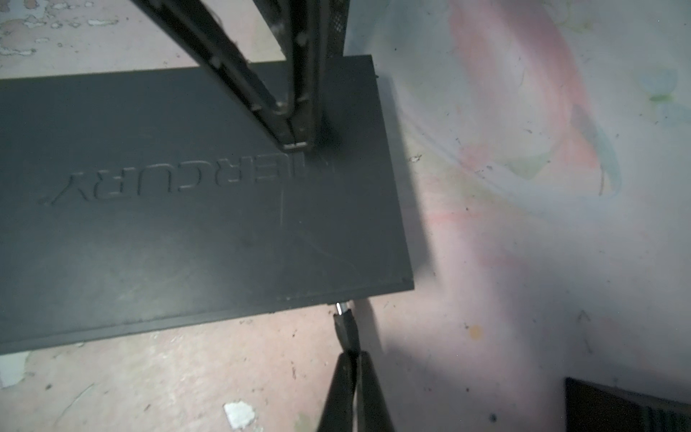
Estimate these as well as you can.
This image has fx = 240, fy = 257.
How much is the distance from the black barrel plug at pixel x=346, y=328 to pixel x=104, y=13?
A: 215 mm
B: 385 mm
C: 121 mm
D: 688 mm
A
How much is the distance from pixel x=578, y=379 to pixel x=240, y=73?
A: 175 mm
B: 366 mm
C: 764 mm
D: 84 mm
A
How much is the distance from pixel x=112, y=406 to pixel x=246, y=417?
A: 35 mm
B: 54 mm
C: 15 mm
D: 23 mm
B
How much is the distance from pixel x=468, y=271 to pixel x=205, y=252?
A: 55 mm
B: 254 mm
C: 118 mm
C
